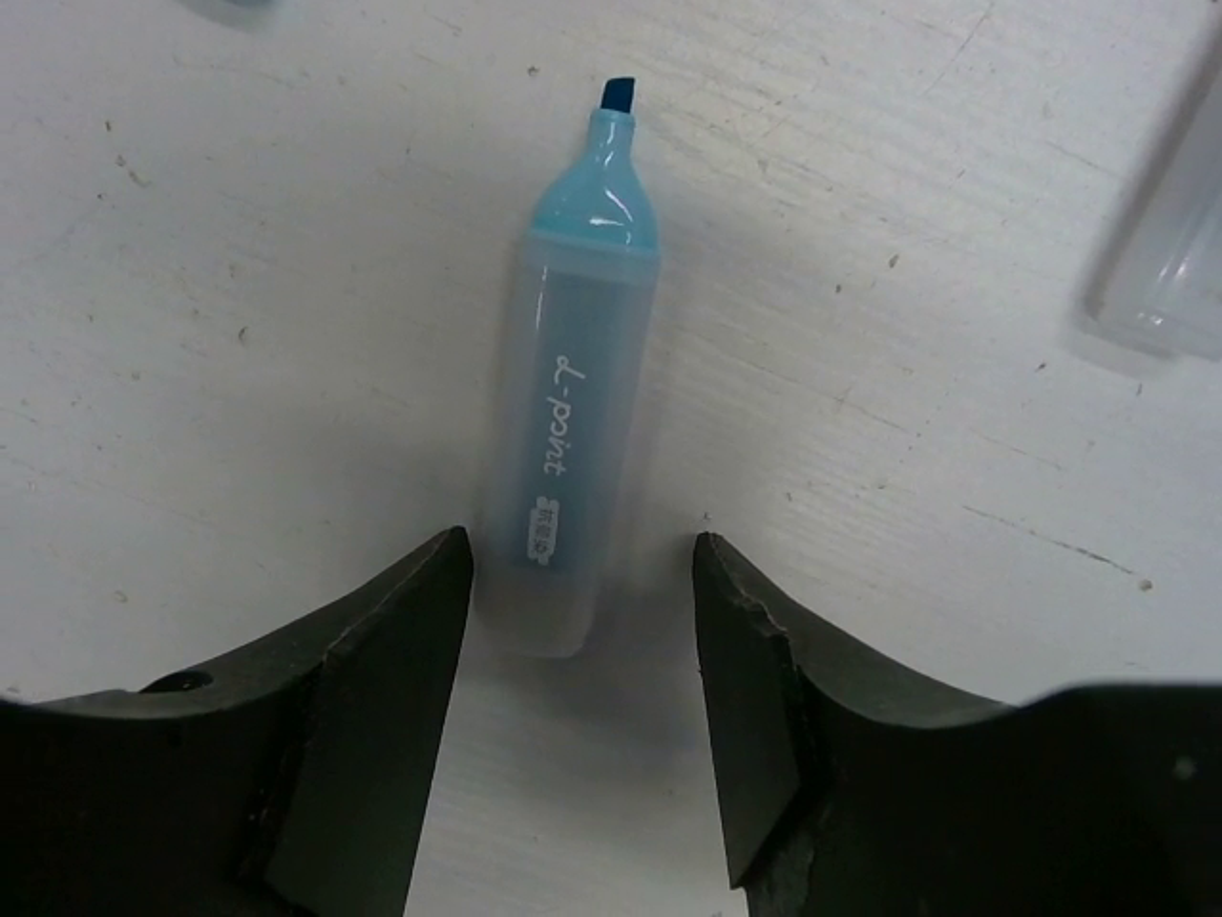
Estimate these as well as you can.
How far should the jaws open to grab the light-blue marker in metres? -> 0.024
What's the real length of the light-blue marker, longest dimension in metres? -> 0.107
